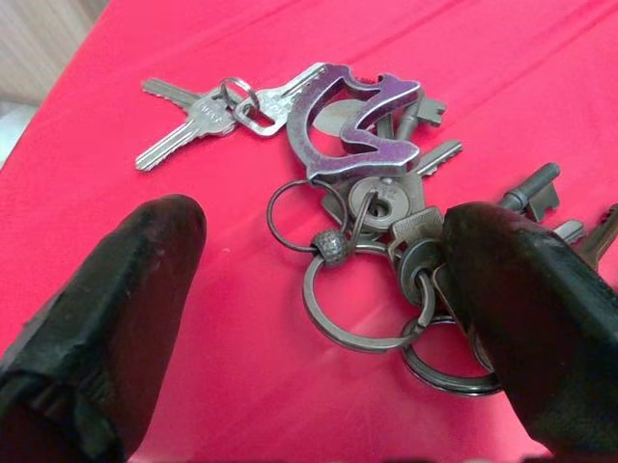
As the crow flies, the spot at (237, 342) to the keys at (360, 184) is 6 cm.
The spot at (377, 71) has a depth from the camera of 15 cm.
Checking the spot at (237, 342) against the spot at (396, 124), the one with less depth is the spot at (237, 342).
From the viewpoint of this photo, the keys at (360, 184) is 11 cm away.
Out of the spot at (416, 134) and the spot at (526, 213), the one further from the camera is the spot at (416, 134).
